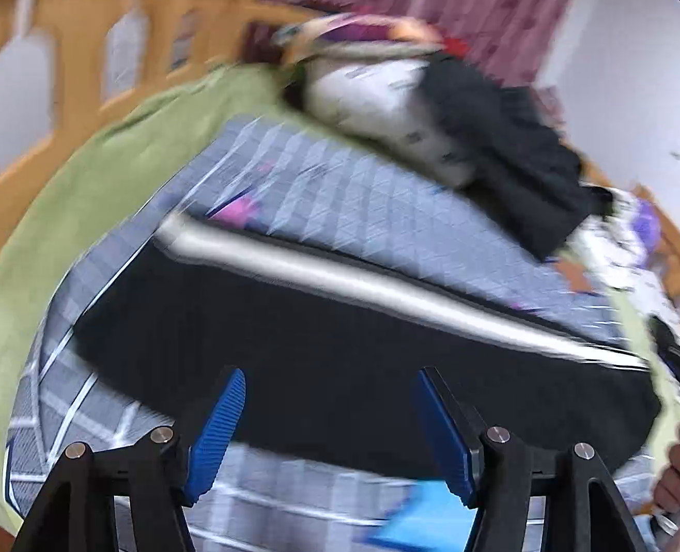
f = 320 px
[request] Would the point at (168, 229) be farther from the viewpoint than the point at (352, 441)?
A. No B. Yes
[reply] B
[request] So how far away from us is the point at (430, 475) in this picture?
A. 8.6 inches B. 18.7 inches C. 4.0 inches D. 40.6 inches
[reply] A
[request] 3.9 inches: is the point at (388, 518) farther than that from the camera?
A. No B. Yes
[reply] B
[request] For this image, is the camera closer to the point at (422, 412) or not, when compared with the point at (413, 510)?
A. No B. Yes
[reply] B
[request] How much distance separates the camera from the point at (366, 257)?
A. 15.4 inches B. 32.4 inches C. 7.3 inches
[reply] A
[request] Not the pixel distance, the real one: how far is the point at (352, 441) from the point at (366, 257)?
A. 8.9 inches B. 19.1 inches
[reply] A
